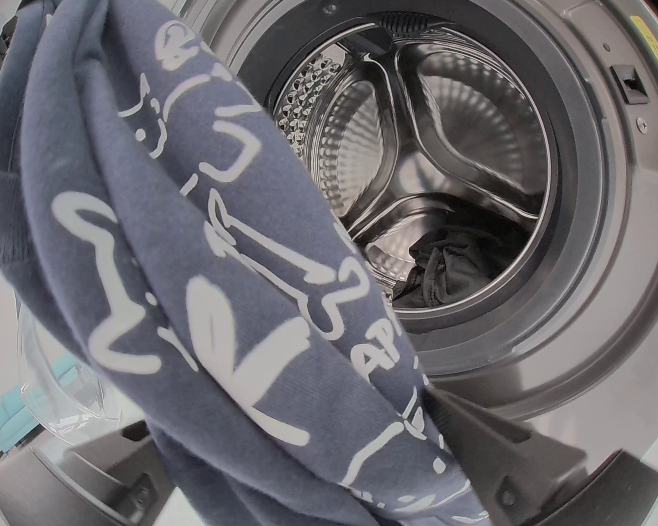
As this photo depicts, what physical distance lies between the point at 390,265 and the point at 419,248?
152mm

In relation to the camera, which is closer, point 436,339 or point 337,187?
point 436,339

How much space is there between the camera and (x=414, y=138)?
329 mm

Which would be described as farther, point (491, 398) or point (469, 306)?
point (469, 306)

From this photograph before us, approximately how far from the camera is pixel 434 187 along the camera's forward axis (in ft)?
1.14

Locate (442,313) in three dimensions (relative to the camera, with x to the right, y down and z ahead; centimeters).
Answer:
(11.3, 4.8, 19.5)

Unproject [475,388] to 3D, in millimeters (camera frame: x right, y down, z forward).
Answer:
(118, 98, 133)

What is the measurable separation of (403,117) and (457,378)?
15.59 inches

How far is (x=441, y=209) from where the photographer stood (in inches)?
14.23

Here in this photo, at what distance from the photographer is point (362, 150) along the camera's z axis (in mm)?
405

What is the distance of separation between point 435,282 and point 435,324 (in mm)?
74

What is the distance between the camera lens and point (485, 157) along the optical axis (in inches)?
11.42

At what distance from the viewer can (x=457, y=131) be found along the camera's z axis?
0.30 meters

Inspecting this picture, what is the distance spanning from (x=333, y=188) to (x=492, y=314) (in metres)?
0.42

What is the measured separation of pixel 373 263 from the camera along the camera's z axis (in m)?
0.50

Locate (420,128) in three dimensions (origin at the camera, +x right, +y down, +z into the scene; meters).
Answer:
(0.156, -0.232, 0.319)

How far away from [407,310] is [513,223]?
0.27m

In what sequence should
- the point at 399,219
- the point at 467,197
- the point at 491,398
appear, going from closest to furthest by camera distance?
1. the point at 491,398
2. the point at 467,197
3. the point at 399,219

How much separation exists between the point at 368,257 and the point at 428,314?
0.30m

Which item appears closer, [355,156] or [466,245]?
[466,245]

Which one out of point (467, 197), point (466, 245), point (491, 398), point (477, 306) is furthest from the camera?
point (467, 197)

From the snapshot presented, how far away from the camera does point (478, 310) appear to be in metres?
0.16

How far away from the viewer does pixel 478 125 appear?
279 millimetres
